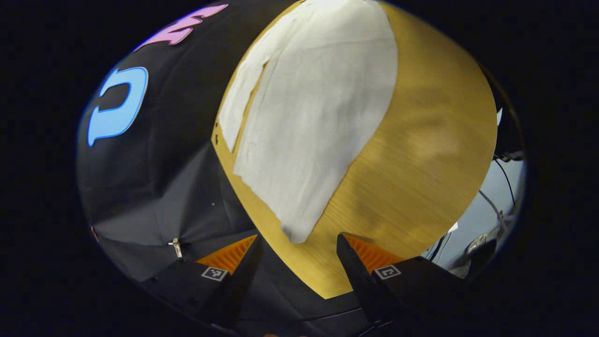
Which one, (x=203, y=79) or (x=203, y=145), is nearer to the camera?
(x=203, y=79)

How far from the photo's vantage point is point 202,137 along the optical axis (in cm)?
58.2

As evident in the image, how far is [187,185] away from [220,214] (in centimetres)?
22.3

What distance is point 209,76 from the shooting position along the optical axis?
1.328 feet

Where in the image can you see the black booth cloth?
(159, 186)

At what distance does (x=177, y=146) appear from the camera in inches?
18.84

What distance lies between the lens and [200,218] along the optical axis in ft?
1.834

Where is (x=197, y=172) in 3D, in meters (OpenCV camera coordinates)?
(-0.477, 0.005, 0.587)

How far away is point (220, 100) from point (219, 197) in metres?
0.516

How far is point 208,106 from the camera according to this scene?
20.08 inches

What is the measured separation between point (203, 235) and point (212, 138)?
1.743 ft

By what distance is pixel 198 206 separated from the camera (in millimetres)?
567

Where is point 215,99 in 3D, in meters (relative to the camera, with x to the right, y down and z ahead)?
(-0.367, -0.361, 0.516)

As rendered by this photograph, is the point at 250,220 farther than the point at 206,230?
Yes

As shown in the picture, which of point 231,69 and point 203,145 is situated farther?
point 203,145

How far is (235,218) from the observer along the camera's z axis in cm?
65.5

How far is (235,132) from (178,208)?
50.2 cm

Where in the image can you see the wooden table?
(421, 154)

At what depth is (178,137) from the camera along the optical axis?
18.34 inches
